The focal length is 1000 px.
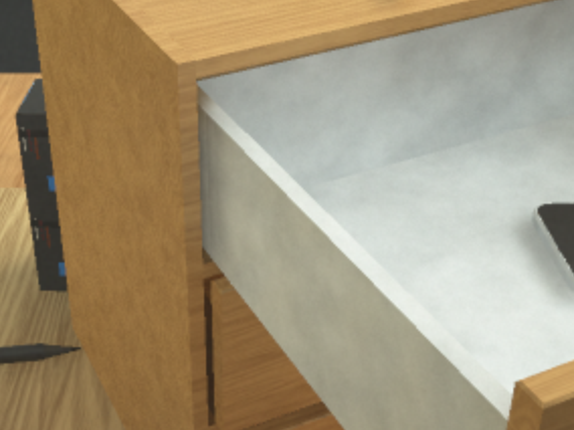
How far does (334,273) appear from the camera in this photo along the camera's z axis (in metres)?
0.39

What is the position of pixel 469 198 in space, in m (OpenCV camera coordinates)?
(0.099, -0.009, 0.563)

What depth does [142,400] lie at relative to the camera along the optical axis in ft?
2.19

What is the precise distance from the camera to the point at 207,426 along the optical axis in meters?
0.58

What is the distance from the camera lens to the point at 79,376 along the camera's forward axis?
2.575 ft

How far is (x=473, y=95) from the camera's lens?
59.6cm

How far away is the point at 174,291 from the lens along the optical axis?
53.7 cm

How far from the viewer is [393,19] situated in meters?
0.49

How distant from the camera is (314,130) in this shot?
21.69 inches

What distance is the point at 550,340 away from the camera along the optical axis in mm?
468
